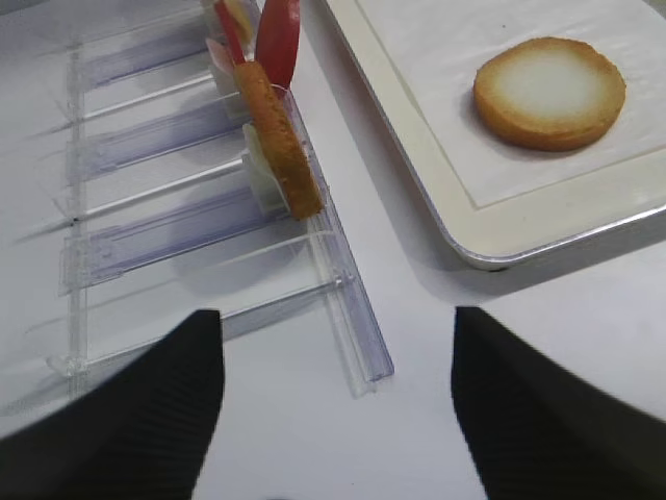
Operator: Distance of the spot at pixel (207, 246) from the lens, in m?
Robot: around 0.344 m
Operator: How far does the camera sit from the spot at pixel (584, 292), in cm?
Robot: around 28.9 cm
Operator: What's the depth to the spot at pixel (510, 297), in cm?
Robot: around 29.4 cm
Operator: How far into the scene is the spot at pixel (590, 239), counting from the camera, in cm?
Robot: around 29.2 cm
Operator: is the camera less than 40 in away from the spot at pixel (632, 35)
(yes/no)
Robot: yes
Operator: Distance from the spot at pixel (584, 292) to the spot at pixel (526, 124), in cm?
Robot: around 11.4 cm
